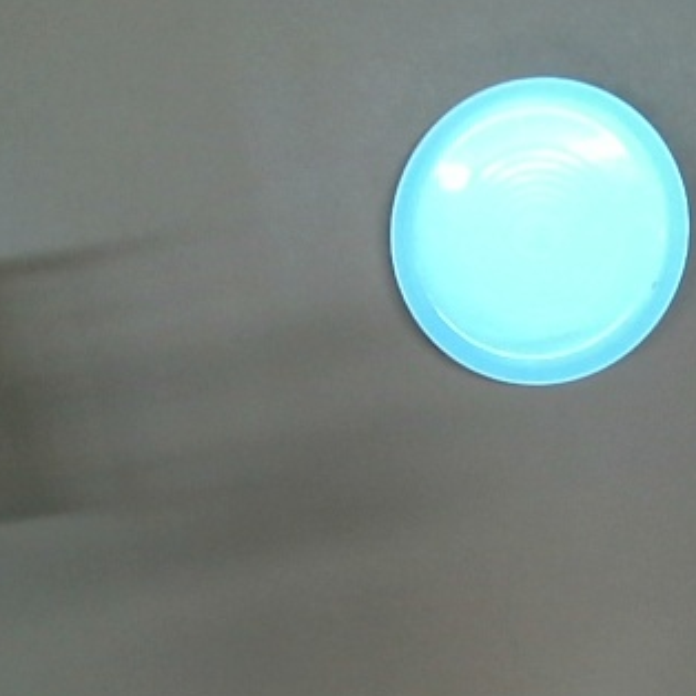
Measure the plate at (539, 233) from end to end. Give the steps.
Physical span ≈ 18.7 cm
Endpoints: (539, 78), (539, 384)
Span in pixels = 384 - 78 = 306 px
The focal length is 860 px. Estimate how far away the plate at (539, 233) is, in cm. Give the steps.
Distance = focal length · physical span / span in pixels = 860 · 18.7 / 306 = 52.6 cm
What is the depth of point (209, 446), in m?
0.578
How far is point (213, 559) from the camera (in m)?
0.600
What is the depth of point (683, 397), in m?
0.575
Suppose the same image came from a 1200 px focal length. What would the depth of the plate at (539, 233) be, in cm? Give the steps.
Distance = focal length · physical span / span in pixels = 1200 · 18.7 / 306 = 73.3 cm
